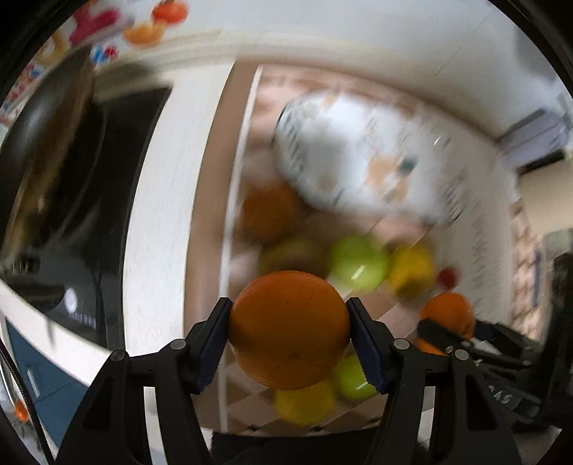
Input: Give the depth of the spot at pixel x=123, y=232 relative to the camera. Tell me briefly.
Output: Somewhere near 21.6 centimeters.
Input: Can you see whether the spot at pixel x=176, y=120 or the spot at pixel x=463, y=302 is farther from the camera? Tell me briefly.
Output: Farther: the spot at pixel x=176, y=120
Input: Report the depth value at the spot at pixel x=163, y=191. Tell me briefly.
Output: Close to 23.0 centimeters.
